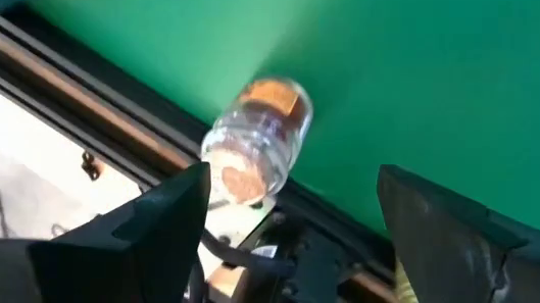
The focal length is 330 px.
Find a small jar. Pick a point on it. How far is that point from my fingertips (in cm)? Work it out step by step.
Where the fingertips would meet: at (286, 181), depth ≈ 11.0 cm
Small jar: at (251, 144), depth ≈ 13.2 cm
Ahead = object depth − fingertip depth = 13.2 − 11.0 = 2.2 cm
Right of the fingertips ≈ -1.2 cm
Down from the fingertips ≈ -1.1 cm
Total distance = √(ahead² + right² + down²) = √(2.2² + (-1.2)² + (-1.1)²) = 2.7 cm
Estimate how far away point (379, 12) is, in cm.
14.0
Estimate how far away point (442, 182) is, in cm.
17.5
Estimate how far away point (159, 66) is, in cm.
19.9
